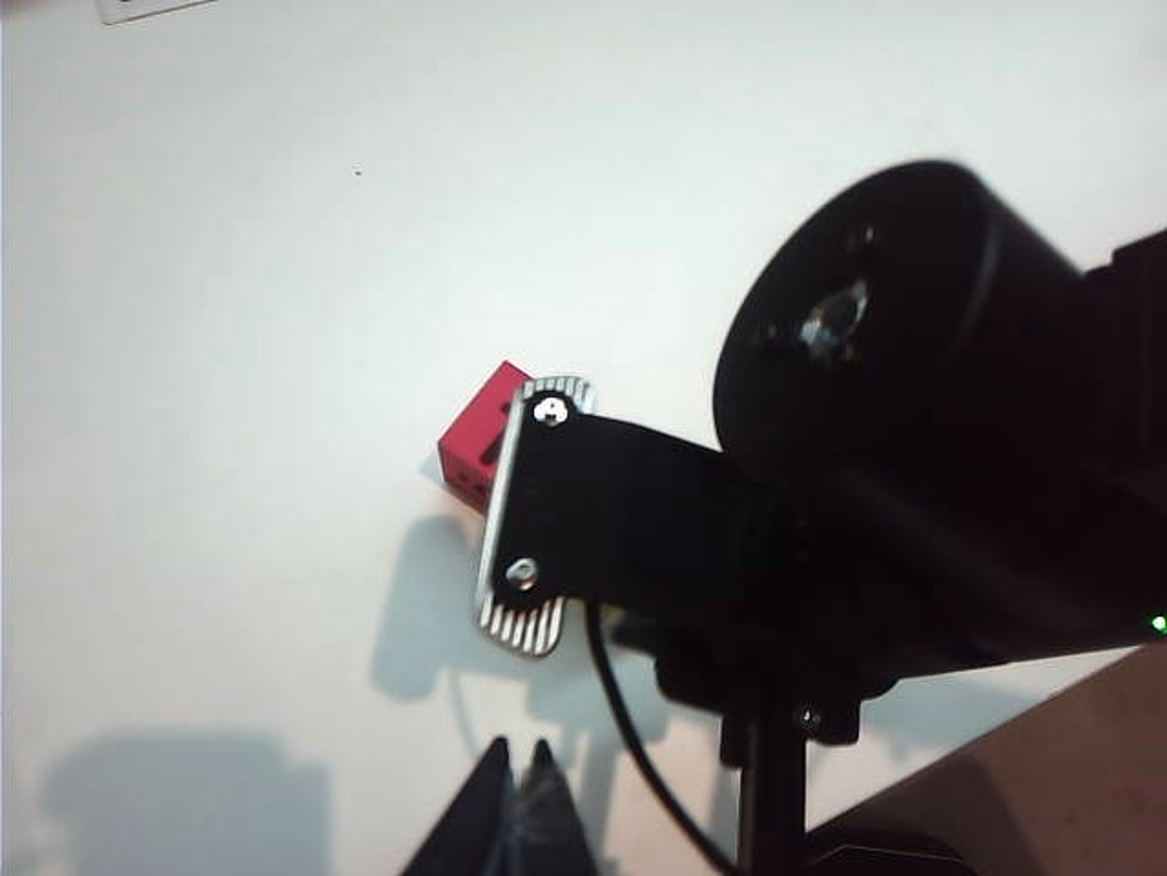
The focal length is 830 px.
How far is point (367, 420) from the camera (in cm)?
41.5
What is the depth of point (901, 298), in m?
0.134
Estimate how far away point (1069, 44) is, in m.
0.560
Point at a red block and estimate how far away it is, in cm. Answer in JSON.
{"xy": [476, 438], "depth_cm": 36.4}
